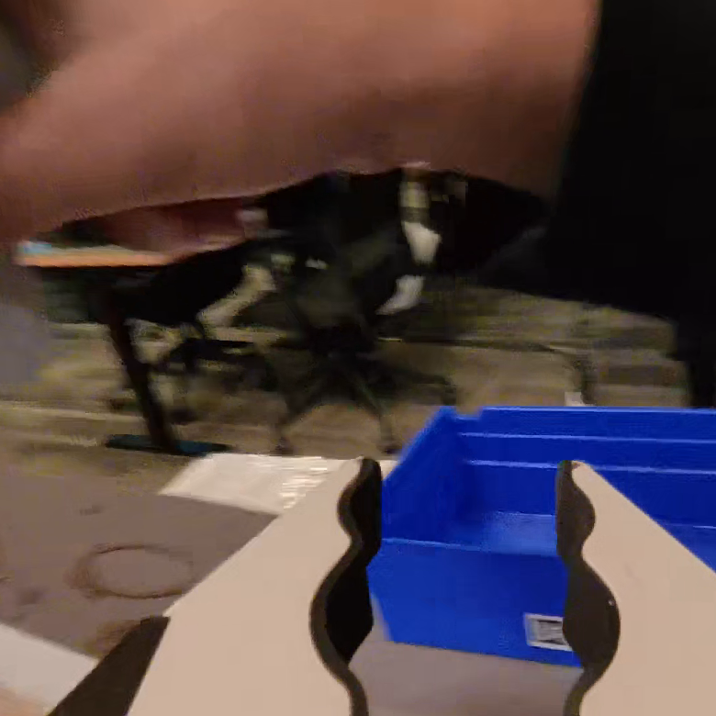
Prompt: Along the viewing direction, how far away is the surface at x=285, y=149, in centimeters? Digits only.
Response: 17.6

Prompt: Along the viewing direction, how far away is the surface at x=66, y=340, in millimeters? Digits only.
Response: 4422

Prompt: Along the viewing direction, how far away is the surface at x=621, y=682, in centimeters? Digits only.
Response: 7.4

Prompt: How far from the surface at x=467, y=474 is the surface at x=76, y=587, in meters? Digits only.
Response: 0.470

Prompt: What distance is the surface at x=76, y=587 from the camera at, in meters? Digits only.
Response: 0.224

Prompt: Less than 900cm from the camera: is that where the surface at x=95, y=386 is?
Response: Yes.

